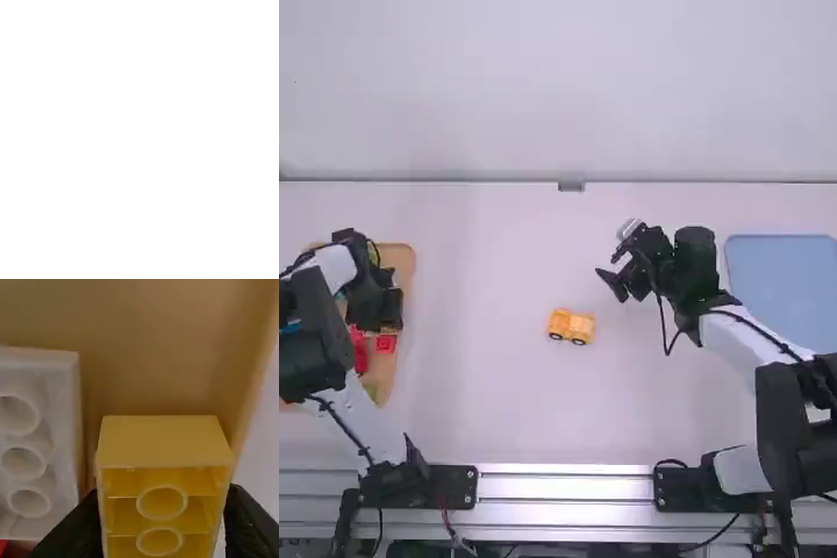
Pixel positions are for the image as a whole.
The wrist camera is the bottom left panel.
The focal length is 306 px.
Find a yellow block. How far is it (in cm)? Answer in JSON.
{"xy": [167, 443], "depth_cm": 7.3}
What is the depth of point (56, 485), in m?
0.088
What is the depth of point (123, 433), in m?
0.077
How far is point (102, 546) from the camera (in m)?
0.084
